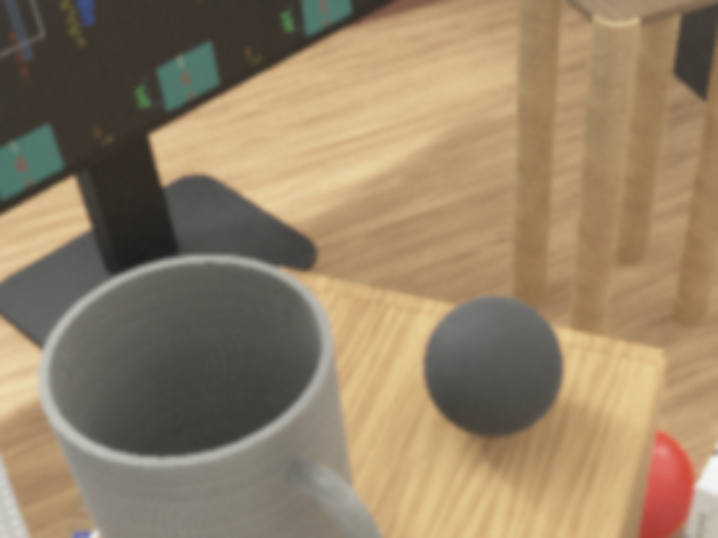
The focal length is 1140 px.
Q: I want to know how far the ball near column 492, row 366 is from the spot at pixel column 171, row 366. Report lengths in centimetres.
A: 11.6 centimeters.
Q: The ball near column 492, row 366 is how far from the camera? Report lengths in centimetres.
A: 42.4 centimeters.
Q: Let me know whether the mug near column 236, row 510 is farther from the camera than 20 centimeters.
A: Yes.
Q: Range to the spot at pixel column 241, row 351? Report lengths in centimetres.
A: 40.9 centimeters.
Q: The spot at pixel column 703, row 421 — depth? Report lengths in centimetres.
A: 79.7 centimeters.
